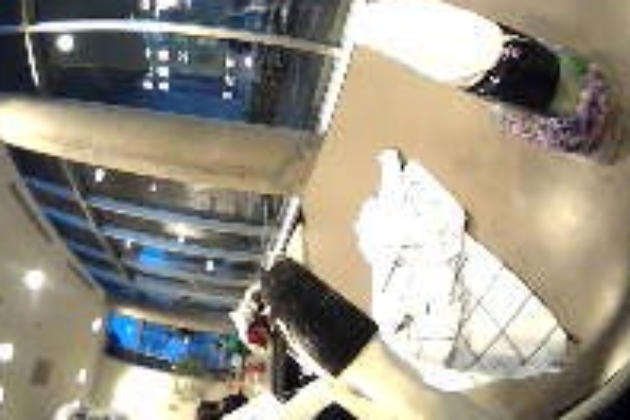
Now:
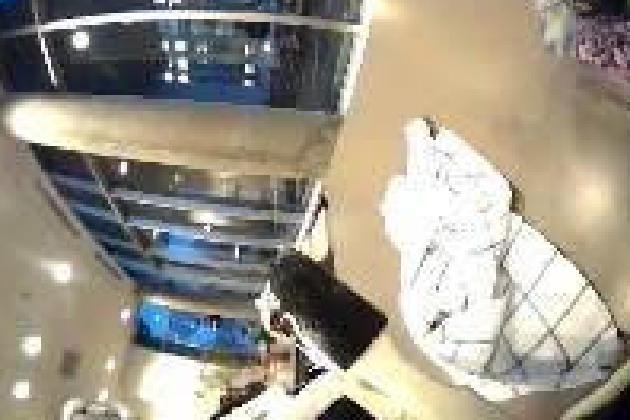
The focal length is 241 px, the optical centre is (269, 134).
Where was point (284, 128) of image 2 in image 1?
[263, 146]
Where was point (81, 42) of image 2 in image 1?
[66, 46]
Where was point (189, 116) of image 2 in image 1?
[169, 128]
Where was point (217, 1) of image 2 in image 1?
[203, 12]
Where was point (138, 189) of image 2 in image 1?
[112, 197]
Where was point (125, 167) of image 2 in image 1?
[101, 174]
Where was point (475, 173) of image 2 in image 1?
[436, 199]
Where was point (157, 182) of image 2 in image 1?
[132, 192]
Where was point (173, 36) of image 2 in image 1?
[157, 45]
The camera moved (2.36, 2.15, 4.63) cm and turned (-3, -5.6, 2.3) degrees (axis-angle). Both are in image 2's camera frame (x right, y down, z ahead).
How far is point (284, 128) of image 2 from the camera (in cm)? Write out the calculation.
Match in image 1: (263, 146)
Lens distortion: small
With the camera's turn undone = (263, 146) rotated by (3, 5.6, -2.3) degrees = (287, 133)
Disparity in y = 133 - 128 = 5 px, too small to triangulate
Depth by eye ≈ 188.6 cm
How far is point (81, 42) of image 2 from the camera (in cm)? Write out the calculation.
Match in image 1: (66, 46)
Lens distortion: too large to triangulate
Depth by eye ≈ 216.9 cm
